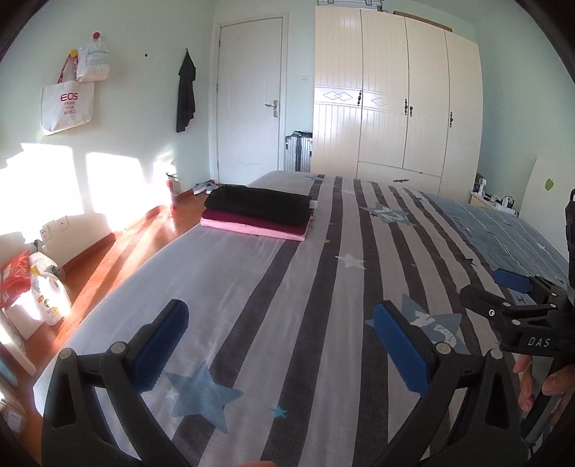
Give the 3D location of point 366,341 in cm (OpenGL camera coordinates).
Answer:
(12.7, -16.3, -28.9)

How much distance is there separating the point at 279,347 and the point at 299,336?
0.118 ft

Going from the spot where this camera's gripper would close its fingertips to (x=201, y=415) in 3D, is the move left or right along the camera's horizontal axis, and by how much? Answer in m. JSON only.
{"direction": "left", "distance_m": 0.096}

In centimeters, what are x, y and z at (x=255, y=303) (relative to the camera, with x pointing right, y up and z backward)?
(-4.7, -11.9, -36.5)

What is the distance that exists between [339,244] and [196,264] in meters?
0.349

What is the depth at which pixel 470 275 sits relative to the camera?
412 mm

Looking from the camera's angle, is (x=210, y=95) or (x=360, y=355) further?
(x=210, y=95)

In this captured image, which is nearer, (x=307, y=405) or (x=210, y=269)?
(x=307, y=405)

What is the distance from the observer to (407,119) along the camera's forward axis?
1381mm

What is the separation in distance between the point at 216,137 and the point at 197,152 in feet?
1.027

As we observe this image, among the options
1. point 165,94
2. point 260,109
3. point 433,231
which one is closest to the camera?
point 433,231

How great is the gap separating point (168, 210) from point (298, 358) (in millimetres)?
2042

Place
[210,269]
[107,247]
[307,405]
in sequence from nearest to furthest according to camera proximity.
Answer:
1. [307,405]
2. [210,269]
3. [107,247]

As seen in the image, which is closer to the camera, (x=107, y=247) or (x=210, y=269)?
(x=210, y=269)

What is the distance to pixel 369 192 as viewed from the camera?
3.177ft

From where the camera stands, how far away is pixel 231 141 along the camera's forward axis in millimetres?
2421

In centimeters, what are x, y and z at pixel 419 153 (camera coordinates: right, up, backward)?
(111.8, 65.7, -147.4)

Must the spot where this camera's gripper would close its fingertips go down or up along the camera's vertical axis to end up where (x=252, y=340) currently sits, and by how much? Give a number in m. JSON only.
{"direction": "down", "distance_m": 0.121}

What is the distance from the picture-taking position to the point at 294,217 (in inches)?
22.24

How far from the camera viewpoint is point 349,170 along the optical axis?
1.708 m

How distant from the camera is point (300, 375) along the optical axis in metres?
0.244

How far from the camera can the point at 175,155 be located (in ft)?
6.447

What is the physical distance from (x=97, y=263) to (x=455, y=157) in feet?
9.506

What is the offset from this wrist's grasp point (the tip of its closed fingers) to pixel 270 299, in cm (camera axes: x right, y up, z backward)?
(-2.1, -8.0, -24.2)

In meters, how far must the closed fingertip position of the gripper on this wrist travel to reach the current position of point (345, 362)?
0.210

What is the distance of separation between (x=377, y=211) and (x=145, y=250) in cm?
142.7

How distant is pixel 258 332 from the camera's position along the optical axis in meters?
0.308
